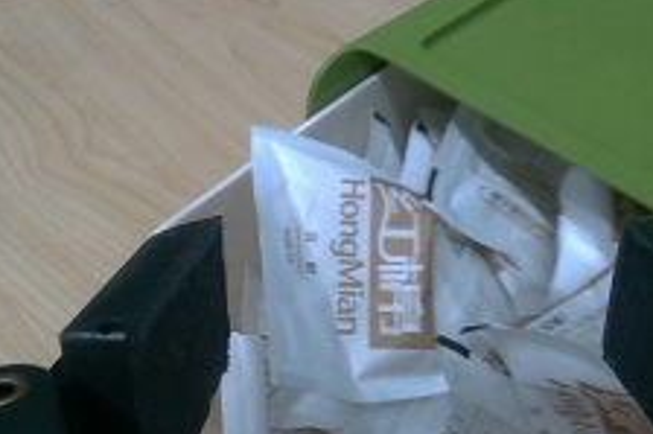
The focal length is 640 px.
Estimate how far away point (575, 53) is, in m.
0.171
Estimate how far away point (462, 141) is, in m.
0.168
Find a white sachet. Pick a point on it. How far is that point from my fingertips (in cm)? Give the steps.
Where the fingertips would meet: at (404, 272), depth ≈ 11.2 cm
White sachet: at (345, 225), depth ≈ 15.3 cm
Forward = object depth - fingertip depth = 15.3 - 11.2 = 4.1 cm
Right of the fingertips ≈ -1.1 cm
Down from the fingertips ≈ -0.9 cm
Straight-line distance = √(forward² + right² + down²) = √(4.1² + (-1.1)² + (-0.9)²) = 4.3 cm
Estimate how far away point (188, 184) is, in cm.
31.2
